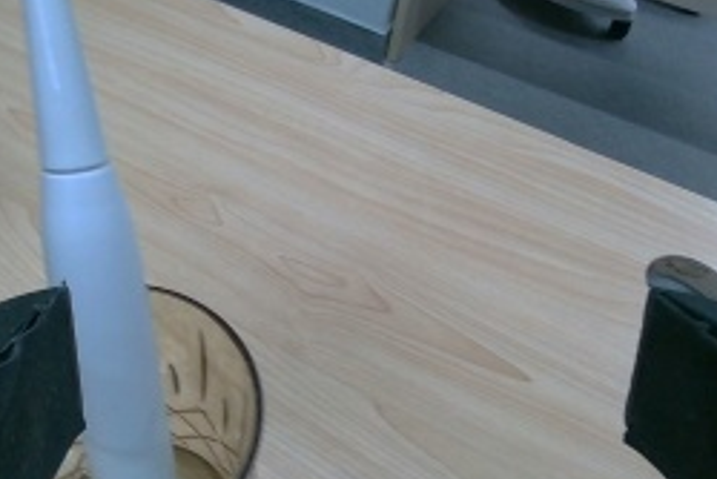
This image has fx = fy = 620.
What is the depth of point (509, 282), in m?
0.32
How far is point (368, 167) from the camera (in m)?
0.36
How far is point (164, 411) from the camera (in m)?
0.18
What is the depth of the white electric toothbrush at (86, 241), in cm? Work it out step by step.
True size ~ 2.1 cm
Edge pixels: (46, 250), (133, 231)
Size in pixels = sqrt((133 - 46)**2 + (250 - 231)**2) = 89 px
Depth = focal length * true size / size in pixels = 620 * 2.1 / 89 = 14.6 cm
